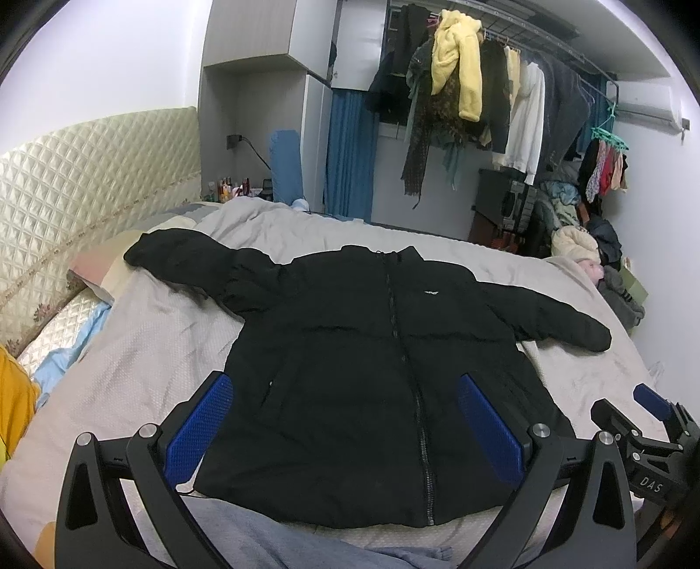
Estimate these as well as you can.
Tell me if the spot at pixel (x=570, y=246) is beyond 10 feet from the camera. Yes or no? No.
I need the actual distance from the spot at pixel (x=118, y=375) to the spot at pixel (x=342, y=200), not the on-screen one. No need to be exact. 7 feet.
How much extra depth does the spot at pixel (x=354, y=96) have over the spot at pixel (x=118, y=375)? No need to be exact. 5 feet.
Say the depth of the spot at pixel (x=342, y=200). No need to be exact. 7 feet.
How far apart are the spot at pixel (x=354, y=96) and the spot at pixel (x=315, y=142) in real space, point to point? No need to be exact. 2 feet.
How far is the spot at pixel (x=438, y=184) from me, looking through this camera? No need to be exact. 7 feet.
